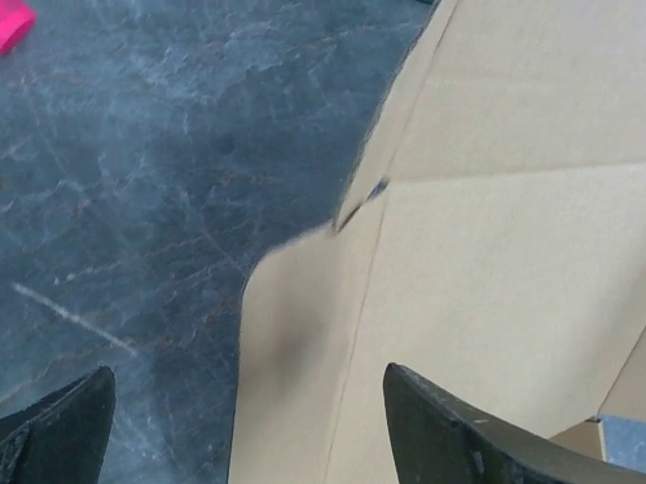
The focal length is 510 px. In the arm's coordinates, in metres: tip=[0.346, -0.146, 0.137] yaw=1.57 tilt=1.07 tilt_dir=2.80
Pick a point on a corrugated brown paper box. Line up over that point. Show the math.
Corrugated brown paper box: at (500, 268)
Where the gripper would land: (247, 375)
Gap right in the image ≈ 0.106 m
Gap up in the image ≈ 0.040 m
Image right, in the arm's axes = (cos(yaw), sin(yaw)) = (cos(1.57), sin(1.57)) = (0.001, 1.000)
Image up, in the arm's axes = (-sin(yaw), cos(yaw)) = (-1.000, 0.001)
Move = gap right × image right + gap up × image up = 0.106 × (0.001, 1.000) + 0.040 × (-1.000, 0.001) = (-0.040, 0.106) m
Goal = tip + move = (0.346, -0.146) + (-0.040, 0.106) = (0.306, -0.040) m
Length of the move = √((-0.040)² + 0.106²) = 0.113 m
Lined up already (within 0.02 m)? 0.113 ≥ 0.02, so no
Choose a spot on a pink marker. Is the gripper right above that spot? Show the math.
Pink marker: at (0, 22)
Where the gripper would land: (247, 375)
Gap right in the image ≈ -0.064 m
Gap up in the image ≈ 0.151 m
Image right, in the arm's axes = (cos(yaw), sin(yaw)) = (cos(1.57), sin(1.57)) = (0.001, 1.000)
Image up, in the arm's axes = (-sin(yaw), cos(yaw)) = (-1.000, 0.001)
Move = gap right × image right + gap up × image up = -0.064 × (0.001, 1.000) + 0.151 × (-1.000, 0.001) = (-0.151, -0.064) m
Goal = tip + move = (0.346, -0.146) + (-0.151, -0.064) = (0.195, -0.210) m
Length of the move = √((-0.151)² + (-0.064)²) = 0.164 m
Lined up (within 0.02 m)? 0.164 ≥ 0.02, so no
